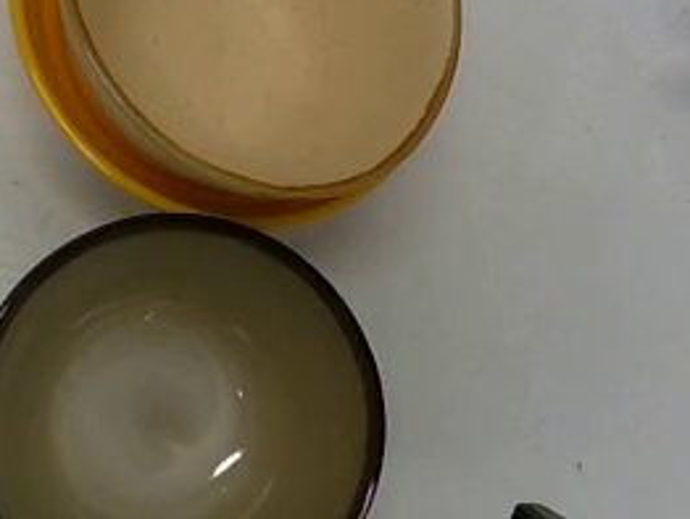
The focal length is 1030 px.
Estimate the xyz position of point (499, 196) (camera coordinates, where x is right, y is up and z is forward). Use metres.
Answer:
(0.053, 0.021, 0.372)

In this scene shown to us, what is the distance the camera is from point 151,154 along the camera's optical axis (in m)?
0.265

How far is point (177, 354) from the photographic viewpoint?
1.023 feet

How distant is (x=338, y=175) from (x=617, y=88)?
16.2 cm

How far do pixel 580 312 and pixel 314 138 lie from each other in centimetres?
13.0

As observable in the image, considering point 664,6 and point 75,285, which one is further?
point 664,6

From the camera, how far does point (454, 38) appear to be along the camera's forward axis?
11.64 inches

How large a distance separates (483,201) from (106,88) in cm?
16.0

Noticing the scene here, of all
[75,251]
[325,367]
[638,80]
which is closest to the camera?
[75,251]

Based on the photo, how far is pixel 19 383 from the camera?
0.272 meters

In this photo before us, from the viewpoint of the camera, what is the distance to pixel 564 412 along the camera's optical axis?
14.57 inches

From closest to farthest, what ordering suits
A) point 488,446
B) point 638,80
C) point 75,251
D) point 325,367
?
point 75,251 → point 325,367 → point 488,446 → point 638,80

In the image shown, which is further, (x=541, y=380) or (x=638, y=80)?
(x=638, y=80)

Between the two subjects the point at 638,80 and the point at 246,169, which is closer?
the point at 246,169

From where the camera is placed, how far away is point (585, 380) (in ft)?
1.230

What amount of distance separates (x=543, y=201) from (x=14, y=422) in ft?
0.662

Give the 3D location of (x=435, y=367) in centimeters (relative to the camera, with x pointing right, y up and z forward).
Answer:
(3.0, -3.7, 35.5)

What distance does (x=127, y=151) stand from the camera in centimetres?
27.4

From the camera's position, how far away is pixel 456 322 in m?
0.360

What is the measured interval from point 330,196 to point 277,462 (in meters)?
0.086

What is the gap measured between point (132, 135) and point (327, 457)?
4.09 inches

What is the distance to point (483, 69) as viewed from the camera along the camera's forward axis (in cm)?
37.7

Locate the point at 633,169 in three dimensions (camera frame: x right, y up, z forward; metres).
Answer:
(0.104, 0.031, 0.394)
